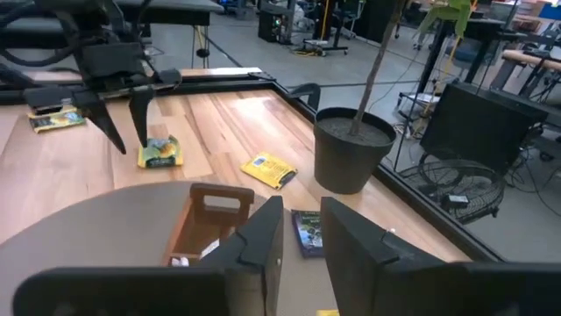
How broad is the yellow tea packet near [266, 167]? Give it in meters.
Edge to edge, the yellow tea packet near [266, 167] spans 0.071 m.
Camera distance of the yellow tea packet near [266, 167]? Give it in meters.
The distance from the camera to the yellow tea packet near [266, 167] is 0.457 m.
